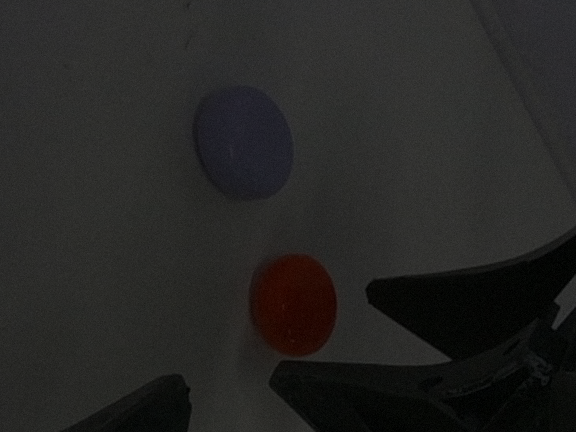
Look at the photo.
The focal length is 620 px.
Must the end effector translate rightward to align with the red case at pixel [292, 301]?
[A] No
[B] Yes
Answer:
[A]
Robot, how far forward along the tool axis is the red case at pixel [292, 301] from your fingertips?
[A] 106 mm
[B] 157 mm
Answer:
[A]
